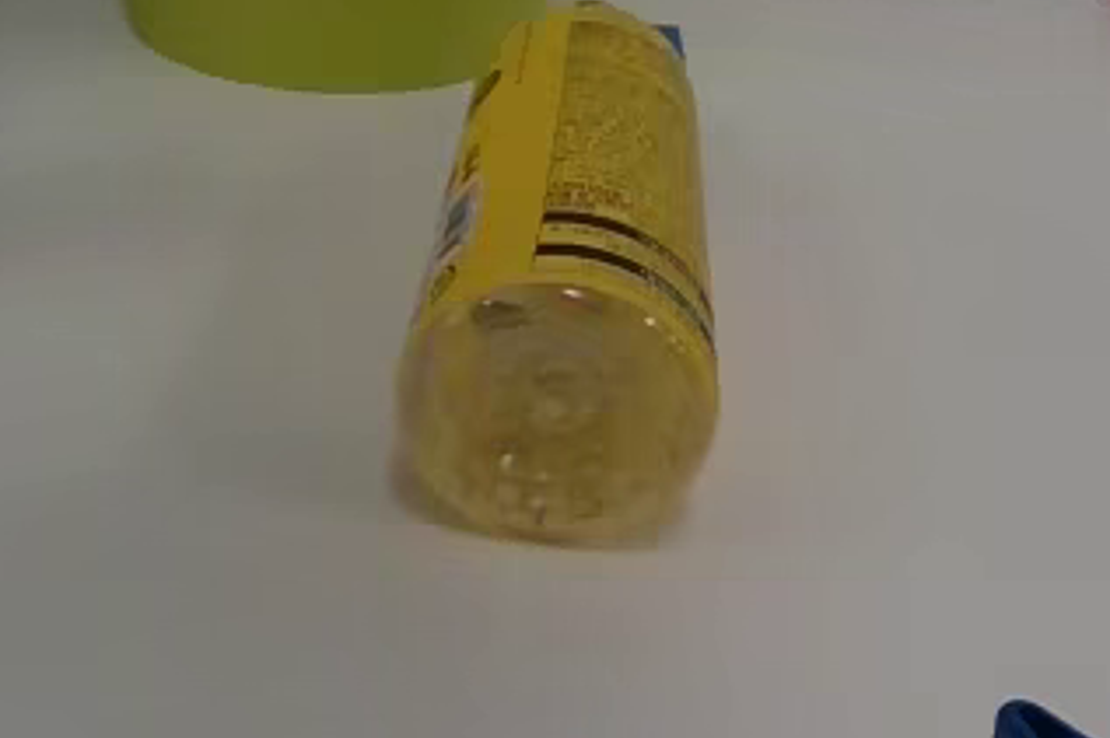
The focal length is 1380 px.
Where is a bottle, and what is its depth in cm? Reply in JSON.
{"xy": [562, 330], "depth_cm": 25.6}
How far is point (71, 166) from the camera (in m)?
0.406
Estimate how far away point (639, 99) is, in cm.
32.7
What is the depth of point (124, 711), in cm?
24.0
